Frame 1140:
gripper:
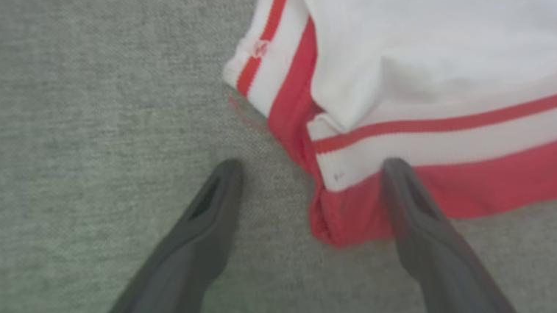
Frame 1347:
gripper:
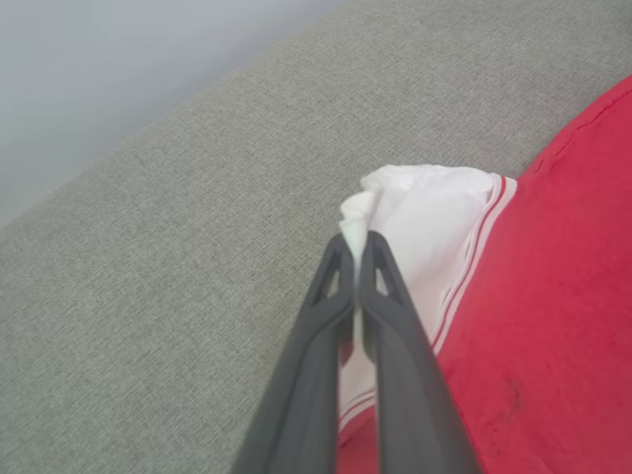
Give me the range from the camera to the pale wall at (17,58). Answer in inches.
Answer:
14.5
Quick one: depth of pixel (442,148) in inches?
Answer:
10.2
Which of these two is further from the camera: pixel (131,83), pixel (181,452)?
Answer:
pixel (131,83)
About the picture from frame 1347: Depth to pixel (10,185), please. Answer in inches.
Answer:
17.4
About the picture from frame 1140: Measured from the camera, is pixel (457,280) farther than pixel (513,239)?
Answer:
no
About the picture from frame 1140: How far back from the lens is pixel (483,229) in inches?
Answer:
4.0
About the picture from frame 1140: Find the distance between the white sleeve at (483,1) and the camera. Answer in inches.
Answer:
3.8
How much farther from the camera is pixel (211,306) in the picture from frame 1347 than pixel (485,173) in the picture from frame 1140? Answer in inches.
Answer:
5.5
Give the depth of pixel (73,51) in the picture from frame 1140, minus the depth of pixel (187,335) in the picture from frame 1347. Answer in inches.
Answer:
-5.0
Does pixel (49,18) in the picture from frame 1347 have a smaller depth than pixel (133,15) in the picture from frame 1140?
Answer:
no
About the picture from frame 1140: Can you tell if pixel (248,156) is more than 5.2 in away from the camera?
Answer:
no
